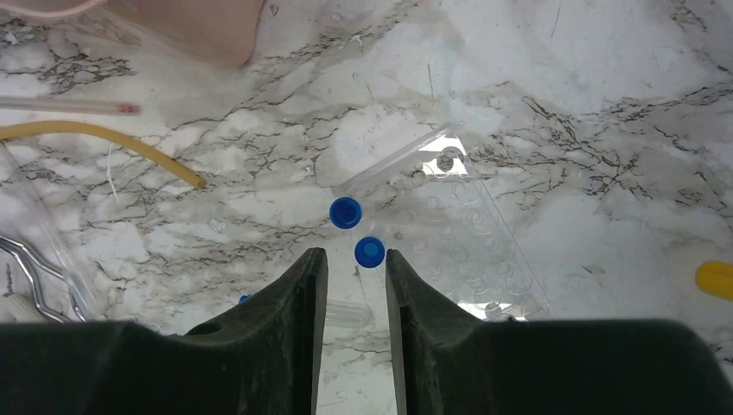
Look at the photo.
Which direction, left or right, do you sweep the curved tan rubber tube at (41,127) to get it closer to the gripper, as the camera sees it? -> right
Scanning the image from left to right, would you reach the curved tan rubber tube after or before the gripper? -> before
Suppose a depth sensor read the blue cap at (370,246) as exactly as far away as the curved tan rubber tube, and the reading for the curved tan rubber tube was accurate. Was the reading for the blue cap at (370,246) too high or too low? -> too high
